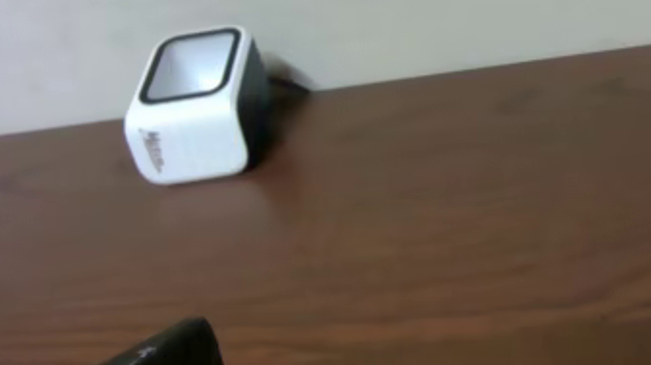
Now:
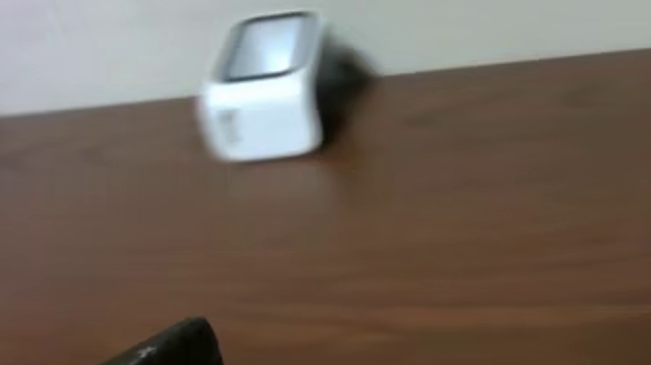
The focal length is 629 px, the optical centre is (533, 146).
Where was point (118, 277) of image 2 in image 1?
[36, 312]
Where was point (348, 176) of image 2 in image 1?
[284, 193]
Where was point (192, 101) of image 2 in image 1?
[119, 123]
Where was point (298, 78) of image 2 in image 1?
[223, 96]
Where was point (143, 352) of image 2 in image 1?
on the gripper
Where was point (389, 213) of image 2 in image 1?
[323, 230]
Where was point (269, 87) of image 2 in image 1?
[193, 107]
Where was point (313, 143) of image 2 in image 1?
[242, 163]
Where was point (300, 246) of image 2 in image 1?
[231, 269]
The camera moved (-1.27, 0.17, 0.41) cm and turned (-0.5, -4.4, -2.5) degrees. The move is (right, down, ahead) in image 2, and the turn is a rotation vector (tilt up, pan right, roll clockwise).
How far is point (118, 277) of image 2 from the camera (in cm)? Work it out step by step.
Same point in image 1: (36, 312)
Lens distortion: too large to triangulate
Depth ≈ 40.5 cm
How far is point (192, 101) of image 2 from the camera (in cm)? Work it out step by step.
Same point in image 1: (119, 123)
Lens distortion: small
With the camera's turn undone = (119, 123) rotated by (0.5, 4.4, 2.5) degrees = (186, 102)
Parallax in x = 186 - 192 = -6 px, too small to triangulate
Depth ≈ 63.7 cm
